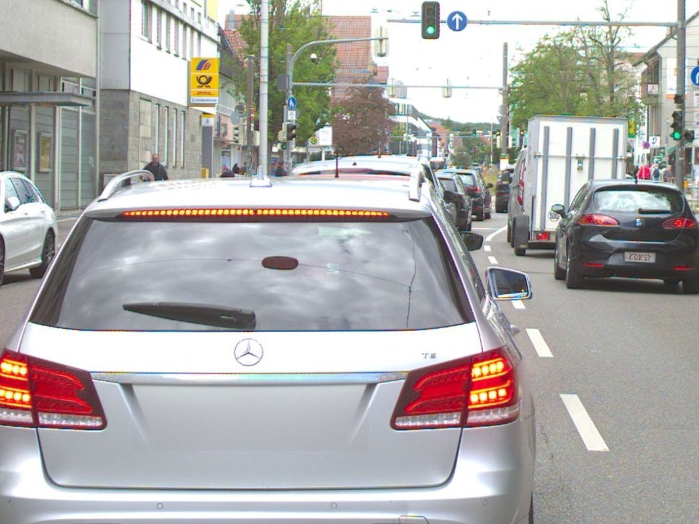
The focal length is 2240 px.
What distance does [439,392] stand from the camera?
680 centimetres

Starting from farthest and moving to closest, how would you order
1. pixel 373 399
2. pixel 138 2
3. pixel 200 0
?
1. pixel 200 0
2. pixel 138 2
3. pixel 373 399

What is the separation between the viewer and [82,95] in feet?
195

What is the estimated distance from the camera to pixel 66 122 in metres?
56.9

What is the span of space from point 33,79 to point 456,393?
46.7 metres

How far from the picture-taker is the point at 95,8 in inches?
2163

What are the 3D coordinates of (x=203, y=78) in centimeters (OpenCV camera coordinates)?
(-509, -636, 7823)

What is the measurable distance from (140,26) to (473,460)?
5928 cm

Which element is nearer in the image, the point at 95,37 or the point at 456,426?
the point at 456,426

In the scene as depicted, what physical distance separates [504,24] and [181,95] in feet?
45.7

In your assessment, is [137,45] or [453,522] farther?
[137,45]

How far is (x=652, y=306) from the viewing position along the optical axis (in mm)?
25873

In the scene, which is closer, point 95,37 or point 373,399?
point 373,399

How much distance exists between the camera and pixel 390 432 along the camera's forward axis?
677cm

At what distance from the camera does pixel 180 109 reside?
72194mm

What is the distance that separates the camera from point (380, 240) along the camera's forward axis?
695 centimetres

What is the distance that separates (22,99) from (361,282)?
1676 inches

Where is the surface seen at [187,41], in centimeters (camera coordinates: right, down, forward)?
(-536, -724, 7443)

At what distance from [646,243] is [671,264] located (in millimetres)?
424

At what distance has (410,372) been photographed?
6808 mm

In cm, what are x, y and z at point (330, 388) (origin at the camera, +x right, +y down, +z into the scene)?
(-6, 38, 681)

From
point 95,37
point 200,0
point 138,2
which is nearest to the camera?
point 95,37

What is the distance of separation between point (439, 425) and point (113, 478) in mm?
999
